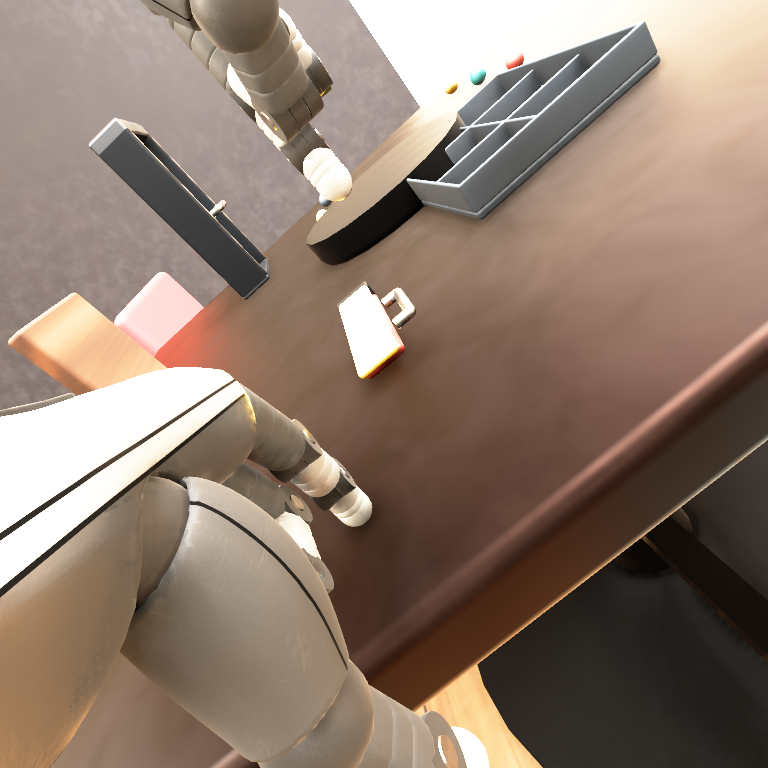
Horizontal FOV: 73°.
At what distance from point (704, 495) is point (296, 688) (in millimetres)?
931

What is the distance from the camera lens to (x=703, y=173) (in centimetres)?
21.5

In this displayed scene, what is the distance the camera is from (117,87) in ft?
5.563

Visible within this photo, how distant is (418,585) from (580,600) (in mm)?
822

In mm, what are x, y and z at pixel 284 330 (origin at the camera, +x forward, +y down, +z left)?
(482, -50, 93)

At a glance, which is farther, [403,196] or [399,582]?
[403,196]

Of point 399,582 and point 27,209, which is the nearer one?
point 399,582

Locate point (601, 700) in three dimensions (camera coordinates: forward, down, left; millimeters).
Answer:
(752, 461, -317)

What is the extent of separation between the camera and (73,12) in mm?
1598

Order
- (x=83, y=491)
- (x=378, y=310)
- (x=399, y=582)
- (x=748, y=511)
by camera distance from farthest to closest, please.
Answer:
1. (x=748, y=511)
2. (x=378, y=310)
3. (x=399, y=582)
4. (x=83, y=491)

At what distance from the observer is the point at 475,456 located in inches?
7.33

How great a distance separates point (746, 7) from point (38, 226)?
2.088m

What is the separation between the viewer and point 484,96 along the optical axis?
0.517 m

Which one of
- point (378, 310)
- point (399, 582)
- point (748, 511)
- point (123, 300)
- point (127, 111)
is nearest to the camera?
point (399, 582)

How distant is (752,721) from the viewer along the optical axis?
0.633 meters

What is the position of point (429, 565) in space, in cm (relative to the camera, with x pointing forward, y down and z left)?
(16.5, 5.8, -1.5)

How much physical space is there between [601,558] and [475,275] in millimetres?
177

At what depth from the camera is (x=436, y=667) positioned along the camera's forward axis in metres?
0.160

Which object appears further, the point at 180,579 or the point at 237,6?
the point at 237,6

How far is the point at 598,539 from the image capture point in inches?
6.06

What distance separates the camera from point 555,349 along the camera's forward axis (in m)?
0.198

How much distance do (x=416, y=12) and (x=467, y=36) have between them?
0.210 meters

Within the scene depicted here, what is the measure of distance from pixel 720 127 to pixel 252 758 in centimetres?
28.6
